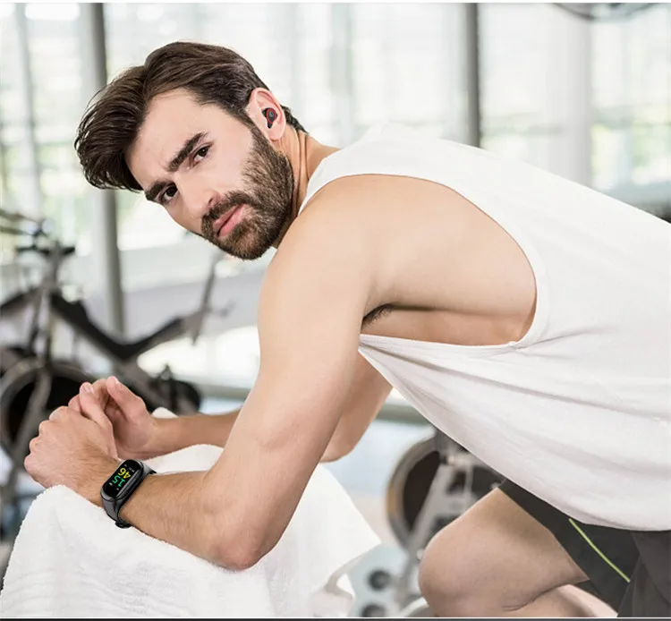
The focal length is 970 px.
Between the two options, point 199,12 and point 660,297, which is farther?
point 199,12

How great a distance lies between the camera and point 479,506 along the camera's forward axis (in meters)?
1.52

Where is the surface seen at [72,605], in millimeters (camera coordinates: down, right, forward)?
(323, -289, 1059)

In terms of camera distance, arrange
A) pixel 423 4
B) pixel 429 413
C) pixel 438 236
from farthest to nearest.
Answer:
pixel 423 4 → pixel 429 413 → pixel 438 236

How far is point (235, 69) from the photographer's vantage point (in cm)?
132

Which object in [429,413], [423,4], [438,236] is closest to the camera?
[438,236]

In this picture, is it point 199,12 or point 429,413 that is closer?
point 429,413

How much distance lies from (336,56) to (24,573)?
3.18 metres

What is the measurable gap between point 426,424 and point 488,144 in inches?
44.4

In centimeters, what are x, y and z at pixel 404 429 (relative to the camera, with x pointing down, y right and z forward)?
(48, 28, 390)

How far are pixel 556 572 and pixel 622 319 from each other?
52cm

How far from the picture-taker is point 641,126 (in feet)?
10.8

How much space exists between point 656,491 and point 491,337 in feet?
0.97

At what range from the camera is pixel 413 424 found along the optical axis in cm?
393

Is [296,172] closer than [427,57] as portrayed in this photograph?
Yes

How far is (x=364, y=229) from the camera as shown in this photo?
102 centimetres

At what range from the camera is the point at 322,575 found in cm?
127

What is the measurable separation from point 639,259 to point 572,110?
243cm

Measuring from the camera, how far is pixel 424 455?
2512mm

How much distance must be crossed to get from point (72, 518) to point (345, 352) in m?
0.36

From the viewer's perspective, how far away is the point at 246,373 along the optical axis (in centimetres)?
437

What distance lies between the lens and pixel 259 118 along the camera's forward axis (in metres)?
1.31

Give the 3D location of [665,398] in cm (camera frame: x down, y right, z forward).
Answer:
(10, 39, 114)
